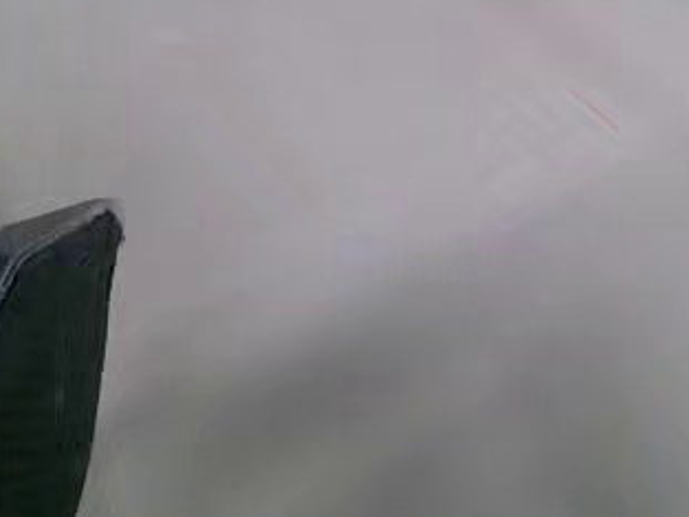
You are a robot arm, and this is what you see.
The estimated depth of pixel (38, 502) from the camera is 75 millimeters.
The camera is separated from pixel (12, 298) by 71 millimeters.
The segment joining pixel (491, 163) and pixel (38, 502) has a length of 165 millimeters.
From the viewpoint of this photo, pixel (538, 80) is 247 millimeters away.
Pixel (516, 179) sits 216 millimeters from the camera.
Along the viewing axis, pixel (604, 106) lies beyond pixel (42, 504) by 166 millimeters.
The distance from pixel (12, 298) to pixel (604, 106) is 202 millimeters.
Relative to the camera, pixel (491, 163) sits at a depth of 220 millimeters.
